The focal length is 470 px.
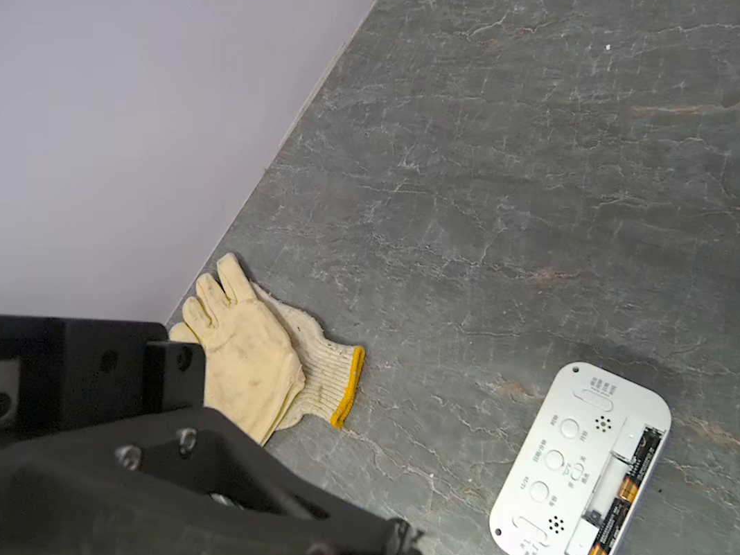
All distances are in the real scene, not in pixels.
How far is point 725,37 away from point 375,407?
44.0cm

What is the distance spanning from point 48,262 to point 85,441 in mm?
553

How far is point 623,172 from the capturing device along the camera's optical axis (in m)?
0.43

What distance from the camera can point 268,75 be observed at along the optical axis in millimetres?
649

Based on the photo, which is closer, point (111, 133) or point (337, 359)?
point (337, 359)

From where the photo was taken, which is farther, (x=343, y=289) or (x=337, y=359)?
(x=343, y=289)

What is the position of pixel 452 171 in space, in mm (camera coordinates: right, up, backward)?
(89, 104, -512)

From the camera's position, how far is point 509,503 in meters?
0.32

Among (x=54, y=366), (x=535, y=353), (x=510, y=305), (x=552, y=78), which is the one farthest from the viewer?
(x=552, y=78)

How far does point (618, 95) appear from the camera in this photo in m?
0.46

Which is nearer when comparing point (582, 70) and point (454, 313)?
point (454, 313)

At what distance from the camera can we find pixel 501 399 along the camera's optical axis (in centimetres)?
39.4

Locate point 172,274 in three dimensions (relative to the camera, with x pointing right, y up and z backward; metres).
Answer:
(-0.277, 0.003, -0.651)

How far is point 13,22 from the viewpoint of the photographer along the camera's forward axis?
0.46 m

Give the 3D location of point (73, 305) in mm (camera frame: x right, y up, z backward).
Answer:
(-374, -34, -581)

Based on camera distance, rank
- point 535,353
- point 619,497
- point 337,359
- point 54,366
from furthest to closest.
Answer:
point 337,359, point 535,353, point 619,497, point 54,366

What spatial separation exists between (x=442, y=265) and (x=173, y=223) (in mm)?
374

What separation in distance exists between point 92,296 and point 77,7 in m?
0.30

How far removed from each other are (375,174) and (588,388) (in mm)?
333

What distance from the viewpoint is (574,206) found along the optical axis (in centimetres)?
43.4

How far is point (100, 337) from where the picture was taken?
0.387ft

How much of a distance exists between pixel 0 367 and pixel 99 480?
0.04 meters

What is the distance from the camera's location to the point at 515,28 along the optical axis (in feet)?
1.81
